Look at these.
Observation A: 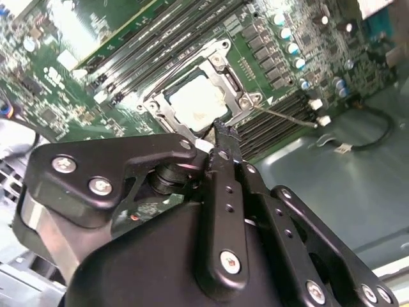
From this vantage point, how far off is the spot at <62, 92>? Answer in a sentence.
From the lens, the spot at <62, 92> is about 0.225 m away.

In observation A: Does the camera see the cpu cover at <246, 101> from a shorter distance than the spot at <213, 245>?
no

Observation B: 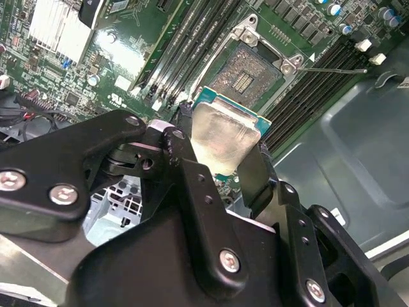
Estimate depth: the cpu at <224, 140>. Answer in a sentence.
From the look of it, the cpu at <224, 140> is 0.148 m from the camera.

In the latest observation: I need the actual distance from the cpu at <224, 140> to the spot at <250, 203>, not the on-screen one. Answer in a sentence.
distance from the cpu at <224, 140> to the spot at <250, 203> is roughly 0.039 m

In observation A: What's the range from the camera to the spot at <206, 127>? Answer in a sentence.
Relative to the camera, the spot at <206, 127> sits at a depth of 0.240 m.

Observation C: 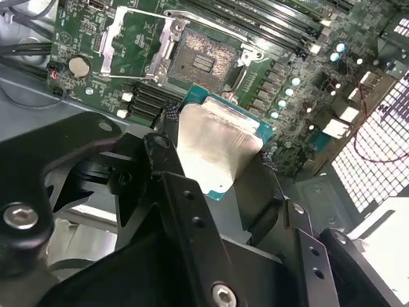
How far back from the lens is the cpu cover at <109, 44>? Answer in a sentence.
The image puts the cpu cover at <109, 44> at a depth of 0.254 m.

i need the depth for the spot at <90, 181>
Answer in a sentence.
The spot at <90, 181> has a depth from the camera of 0.100 m.

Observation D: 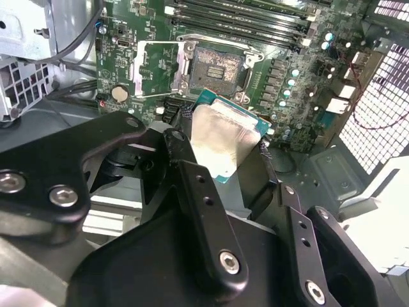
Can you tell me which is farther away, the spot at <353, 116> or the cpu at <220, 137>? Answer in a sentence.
Between the spot at <353, 116> and the cpu at <220, 137>, the one lying at greater depth is the spot at <353, 116>.

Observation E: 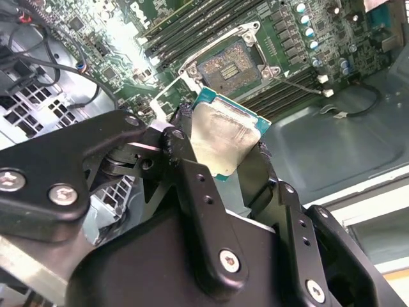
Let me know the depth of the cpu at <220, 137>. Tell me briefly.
The cpu at <220, 137> sits 0.147 m from the camera.

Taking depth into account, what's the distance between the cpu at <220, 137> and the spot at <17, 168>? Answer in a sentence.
A string stretched from the cpu at <220, 137> to the spot at <17, 168> would measure 0.103 m.

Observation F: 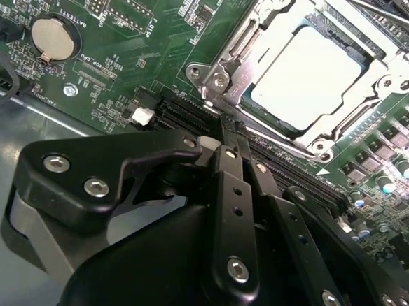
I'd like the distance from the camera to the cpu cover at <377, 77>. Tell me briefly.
The depth of the cpu cover at <377, 77> is 0.134 m.

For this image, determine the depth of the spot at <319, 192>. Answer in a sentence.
The distance from the camera to the spot at <319, 192> is 0.182 m.

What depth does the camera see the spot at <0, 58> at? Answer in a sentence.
The camera is separated from the spot at <0, 58> by 0.126 m.

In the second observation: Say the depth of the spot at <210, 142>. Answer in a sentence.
Measured from the camera, the spot at <210, 142> is 0.149 m away.

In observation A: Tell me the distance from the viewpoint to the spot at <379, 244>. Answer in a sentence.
In camera coordinates, the spot at <379, 244> has a depth of 0.150 m.

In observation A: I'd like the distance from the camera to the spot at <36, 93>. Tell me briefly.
The spot at <36, 93> sits 0.224 m from the camera.

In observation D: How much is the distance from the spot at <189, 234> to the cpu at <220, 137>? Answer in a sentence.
Measured point to point, the spot at <189, 234> and the cpu at <220, 137> are 0.083 m apart.

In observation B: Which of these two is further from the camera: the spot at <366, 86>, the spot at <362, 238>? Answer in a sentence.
Given the spot at <366, 86> and the spot at <362, 238>, the farther one from the lens is the spot at <366, 86>.

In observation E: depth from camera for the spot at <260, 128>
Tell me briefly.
The scene depth at the spot at <260, 128> is 0.145 m.

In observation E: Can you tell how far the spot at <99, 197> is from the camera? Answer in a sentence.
The distance from the camera to the spot at <99, 197> is 0.313 m.

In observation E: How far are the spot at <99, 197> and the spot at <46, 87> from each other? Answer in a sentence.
The spot at <46, 87> lies at a distance from the spot at <99, 197> of about 0.154 m.

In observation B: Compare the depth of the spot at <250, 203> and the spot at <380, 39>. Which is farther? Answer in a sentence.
As for the spot at <250, 203> and the spot at <380, 39>, the farther away is the spot at <380, 39>.

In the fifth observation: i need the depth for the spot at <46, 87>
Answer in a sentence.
The image puts the spot at <46, 87> at a depth of 0.317 m.

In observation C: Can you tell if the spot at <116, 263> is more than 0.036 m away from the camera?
yes

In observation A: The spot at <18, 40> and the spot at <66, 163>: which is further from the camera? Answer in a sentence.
Comparing the spot at <18, 40> with the spot at <66, 163>, the object at greater depth is the spot at <18, 40>.

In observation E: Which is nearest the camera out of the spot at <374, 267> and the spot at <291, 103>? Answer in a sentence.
Comparing the spot at <374, 267> and the spot at <291, 103>, the smaller distance from the camera belongs to the spot at <374, 267>.

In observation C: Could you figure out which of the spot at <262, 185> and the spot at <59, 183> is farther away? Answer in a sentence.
Looking at the spot at <262, 185> and the spot at <59, 183>, the one further back is the spot at <262, 185>.

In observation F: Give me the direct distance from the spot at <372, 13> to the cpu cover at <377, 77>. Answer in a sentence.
The cpu cover at <377, 77> lies at a distance from the spot at <372, 13> of about 0.030 m.

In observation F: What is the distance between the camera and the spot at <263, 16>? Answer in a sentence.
Measured from the camera, the spot at <263, 16> is 0.122 m away.

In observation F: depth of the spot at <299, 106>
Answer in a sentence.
From where the picture was taken, the spot at <299, 106> is about 0.143 m away.

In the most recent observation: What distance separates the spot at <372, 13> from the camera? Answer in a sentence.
The estimated depth of the spot at <372, 13> from the camera is 0.122 m.

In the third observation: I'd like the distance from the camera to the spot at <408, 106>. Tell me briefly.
The depth of the spot at <408, 106> is 0.266 m.

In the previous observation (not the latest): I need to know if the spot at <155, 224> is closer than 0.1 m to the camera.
yes

